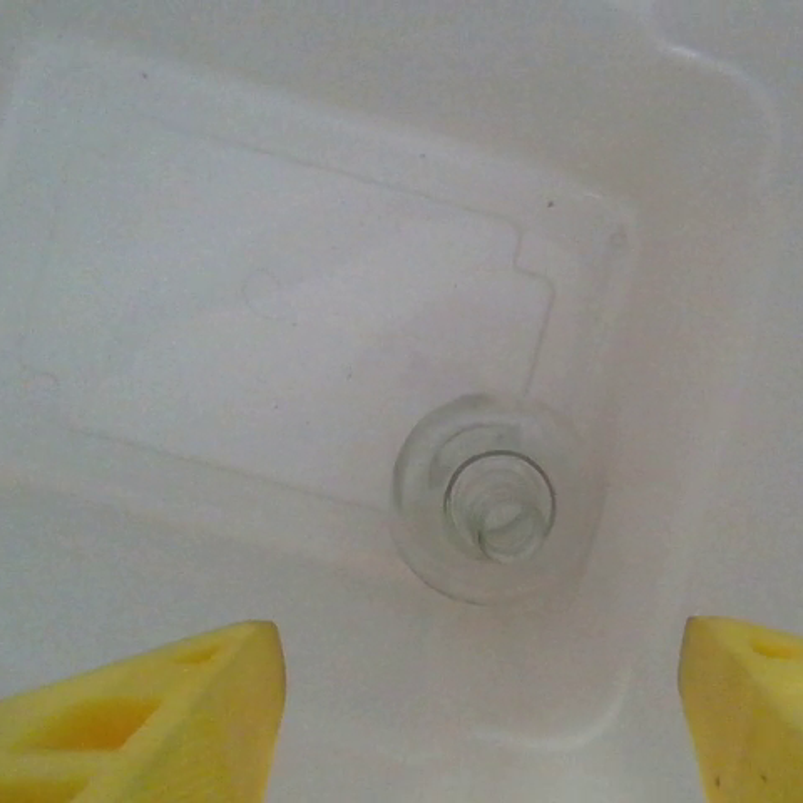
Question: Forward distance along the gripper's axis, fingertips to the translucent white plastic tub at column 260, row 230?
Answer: It's 217 millimetres.

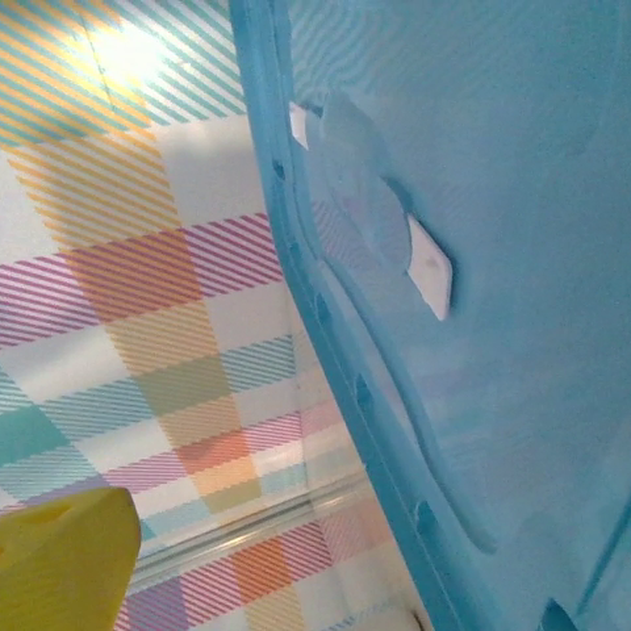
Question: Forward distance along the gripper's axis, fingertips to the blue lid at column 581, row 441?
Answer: It's 28 millimetres.

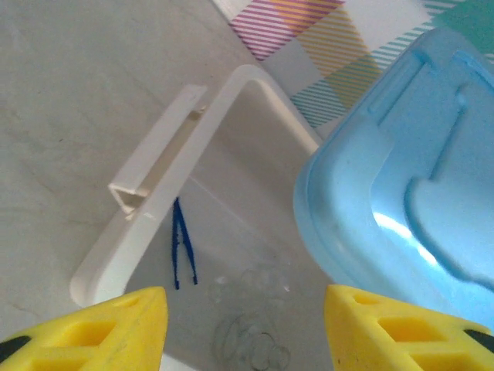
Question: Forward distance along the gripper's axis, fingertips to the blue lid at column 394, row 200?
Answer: It's 49 millimetres.

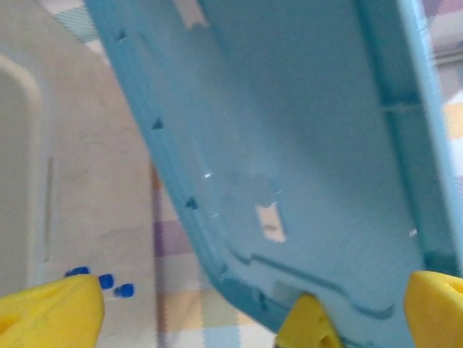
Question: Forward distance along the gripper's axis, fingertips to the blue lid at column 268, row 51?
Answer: It's 102 millimetres.

